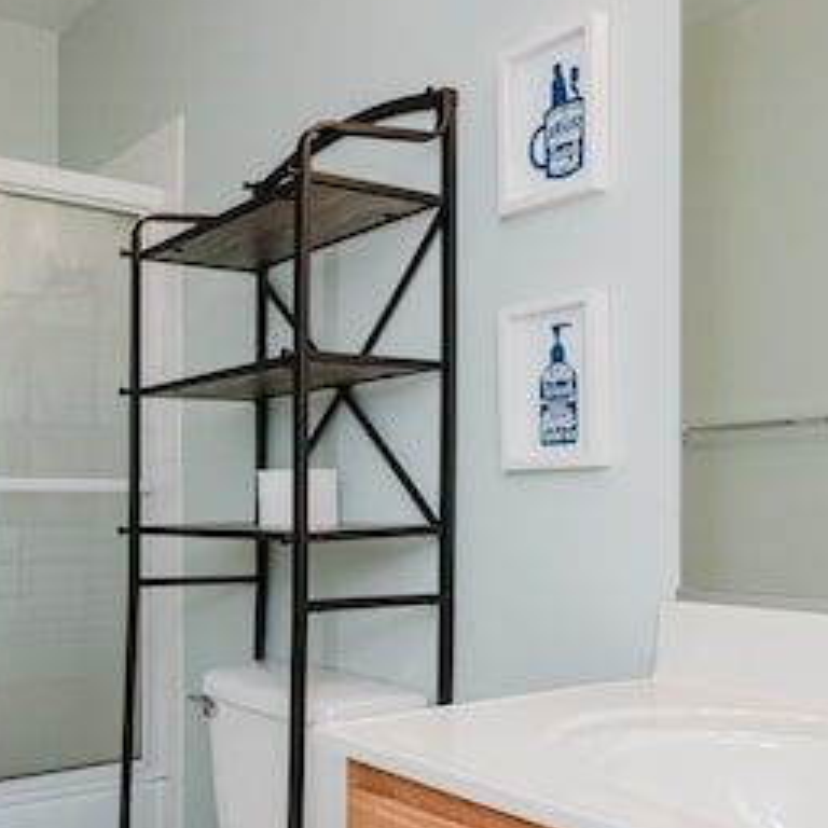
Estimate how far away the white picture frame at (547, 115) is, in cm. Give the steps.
Edges: (553, 32), (553, 206)
True span ≈ 25.6 cm
Span in pixels = 206 − 32 = 174 px
Focal length ≈ 1000 px
Distance = focal length × true span / span in pixels = 1000 × 25.6 / 174 = 147.1 cm
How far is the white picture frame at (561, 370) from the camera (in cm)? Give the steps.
Edges: (553, 297), (555, 470)
True span ≈ 25.8 cm
Span in pixels = √((555 − 553)² + (470 − 297)²) = 173 px
Distance = focal length × true span / span in pixels = 1000 × 25.8 / 173 = 149.1 cm
